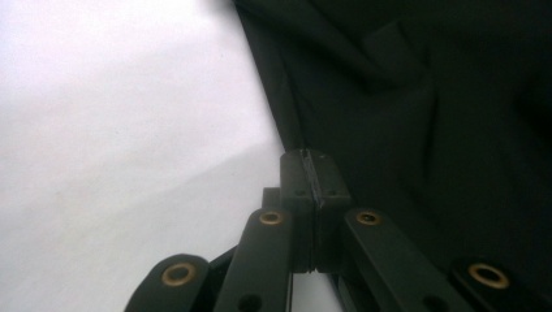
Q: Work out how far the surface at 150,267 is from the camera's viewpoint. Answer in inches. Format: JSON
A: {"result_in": 3.8}
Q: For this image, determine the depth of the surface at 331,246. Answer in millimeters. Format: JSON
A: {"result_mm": 74}
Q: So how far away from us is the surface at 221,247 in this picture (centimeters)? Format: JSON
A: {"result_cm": 10.5}
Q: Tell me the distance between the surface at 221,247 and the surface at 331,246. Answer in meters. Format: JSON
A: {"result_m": 0.048}
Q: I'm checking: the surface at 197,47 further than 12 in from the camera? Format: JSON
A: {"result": false}
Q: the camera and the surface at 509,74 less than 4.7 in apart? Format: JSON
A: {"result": false}
